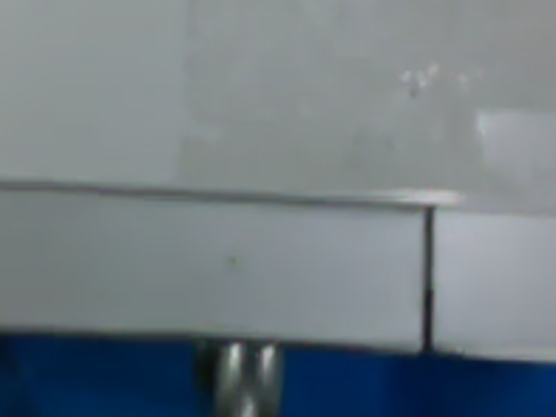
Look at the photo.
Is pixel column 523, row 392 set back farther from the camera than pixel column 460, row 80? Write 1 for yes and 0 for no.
1
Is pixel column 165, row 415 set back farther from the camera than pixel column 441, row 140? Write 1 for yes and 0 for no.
1
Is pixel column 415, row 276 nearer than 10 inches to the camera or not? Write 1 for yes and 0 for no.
1
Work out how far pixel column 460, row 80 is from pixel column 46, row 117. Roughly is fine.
approx. 3 inches
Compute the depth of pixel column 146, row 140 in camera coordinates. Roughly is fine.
approx. 8 inches
